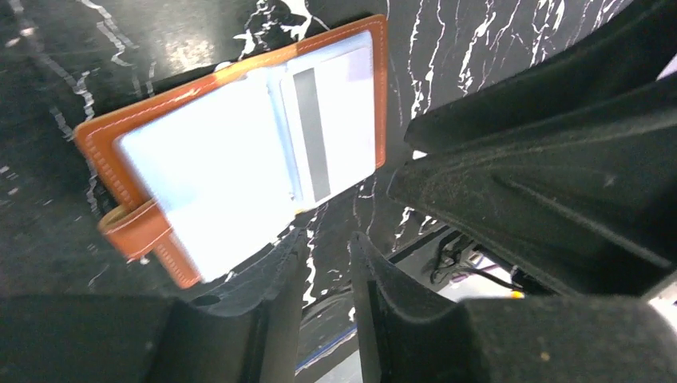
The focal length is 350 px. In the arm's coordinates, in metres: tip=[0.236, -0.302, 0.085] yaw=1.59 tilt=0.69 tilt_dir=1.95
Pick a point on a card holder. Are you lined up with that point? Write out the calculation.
Card holder: at (147, 225)
Where the gripper would land, going straight down: (262, 176)
Error right in the image ≈ -0.060 m
Error up in the image ≈ 0.003 m
Image right, in the arm's axes = (cos(yaw), sin(yaw)) = (cos(1.59), sin(1.59)) = (-0.019, 1.000)
Image up, in the arm's axes = (-sin(yaw), cos(yaw)) = (-1.000, -0.019)
Move = error right · image right + error up · image up = -0.060 · (-0.019, 1.000) + 0.003 · (-1.000, -0.019) = (-0.002, -0.060) m
Target = tip + move = (0.236, -0.302) + (-0.002, -0.060) = (0.234, -0.362) m
Length of the move = √((-0.002)² + (-0.060)²) = 0.060 m
Lined up (within 0.02 m)? 0.060 ≥ 0.02, so no
